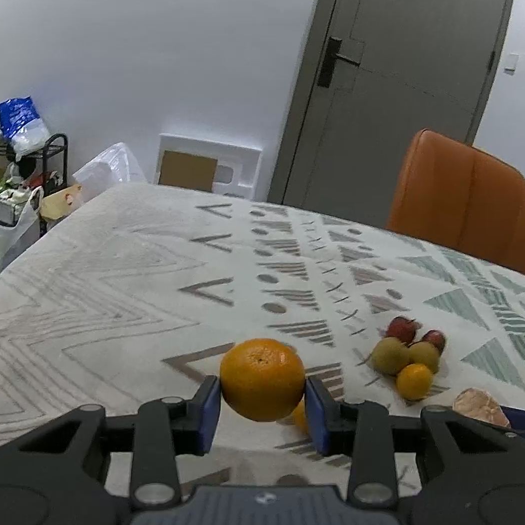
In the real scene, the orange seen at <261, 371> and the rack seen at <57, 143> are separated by 182.8cm, point to point.
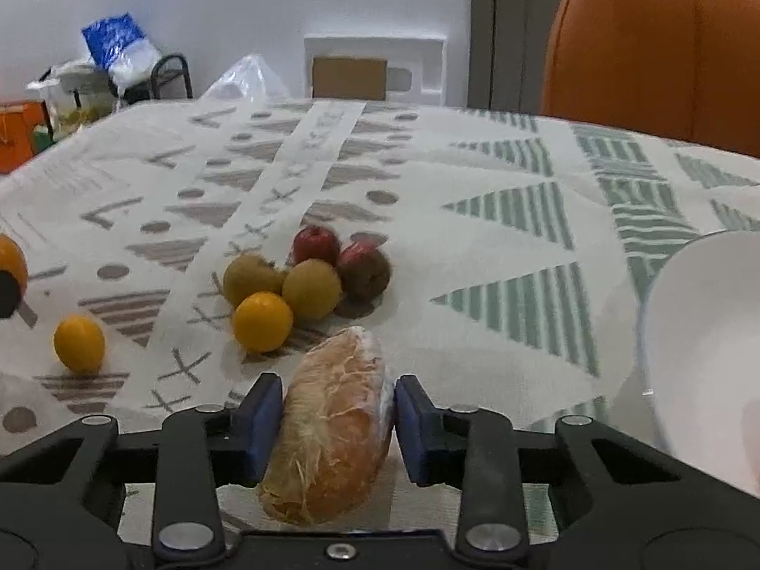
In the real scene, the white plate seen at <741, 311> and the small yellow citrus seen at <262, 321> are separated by 22.1cm, point to point.
